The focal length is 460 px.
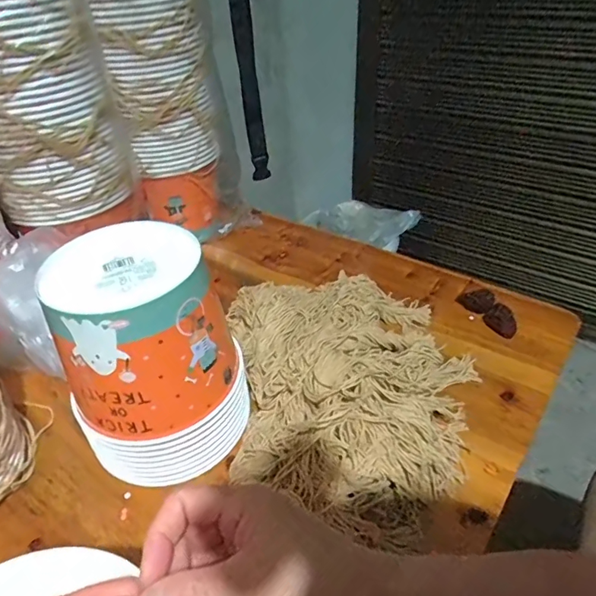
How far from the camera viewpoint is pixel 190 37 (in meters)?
0.606

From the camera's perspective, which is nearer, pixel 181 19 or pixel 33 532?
pixel 33 532

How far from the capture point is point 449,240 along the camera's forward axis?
1558 millimetres

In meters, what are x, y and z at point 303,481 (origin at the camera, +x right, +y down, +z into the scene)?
(0.004, 0.155, 0.390)

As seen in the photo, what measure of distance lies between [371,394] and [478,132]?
3.076 ft

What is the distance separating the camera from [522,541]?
94.2 centimetres

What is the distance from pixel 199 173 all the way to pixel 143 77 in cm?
15.4

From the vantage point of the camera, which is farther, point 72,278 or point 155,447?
point 155,447

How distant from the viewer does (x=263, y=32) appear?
4.012 feet

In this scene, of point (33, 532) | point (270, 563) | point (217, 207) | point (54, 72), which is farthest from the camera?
point (217, 207)

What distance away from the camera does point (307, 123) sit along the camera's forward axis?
59.83 inches

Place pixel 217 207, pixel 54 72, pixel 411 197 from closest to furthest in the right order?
pixel 54 72 < pixel 217 207 < pixel 411 197

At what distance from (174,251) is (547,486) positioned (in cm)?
115.9

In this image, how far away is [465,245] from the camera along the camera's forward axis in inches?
62.10

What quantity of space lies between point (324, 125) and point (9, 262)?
4.501 feet

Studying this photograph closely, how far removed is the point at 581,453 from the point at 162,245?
1.261 metres

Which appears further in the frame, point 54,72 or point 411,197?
point 411,197

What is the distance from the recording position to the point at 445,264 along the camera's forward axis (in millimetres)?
1668

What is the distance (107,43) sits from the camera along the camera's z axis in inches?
22.13

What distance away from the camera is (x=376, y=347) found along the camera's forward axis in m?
0.498

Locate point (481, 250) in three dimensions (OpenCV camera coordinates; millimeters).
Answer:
(609, -157, 1535)

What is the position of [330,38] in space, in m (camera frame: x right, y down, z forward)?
(0.101, -0.809, 1.441)

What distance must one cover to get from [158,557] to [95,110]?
0.494 meters
